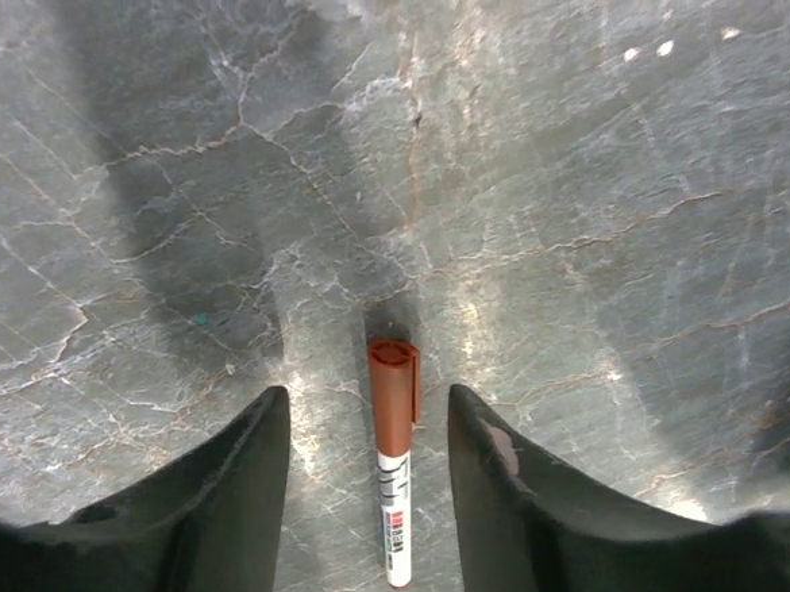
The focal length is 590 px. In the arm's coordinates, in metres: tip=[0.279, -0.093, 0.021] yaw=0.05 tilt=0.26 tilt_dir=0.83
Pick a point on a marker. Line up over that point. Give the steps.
Marker: at (395, 473)
Going straight down, the gripper lands at: (358, 363)
Offset right in the picture ≈ 0.010 m
Offset up in the picture ≈ -0.043 m
Picture right, in the arm's axes = (cos(yaw), sin(yaw)) = (cos(0.05), sin(0.05)) = (0.999, 0.050)
Picture up, in the arm's axes = (-sin(yaw), cos(yaw)) = (-0.050, 0.999)
Move = offset right × picture right + offset up × picture up = 0.010 × (0.999, 0.050) + (-0.043) × (-0.050, 0.999) = (0.012, -0.042) m
New position = tip + move = (0.279, -0.093) + (0.012, -0.042) = (0.291, -0.135) m
Length of the move = √(0.012² + (-0.042)²) = 0.044 m
Lined up before moving (within 0.02 m)? 0.044 ≥ 0.02, so no
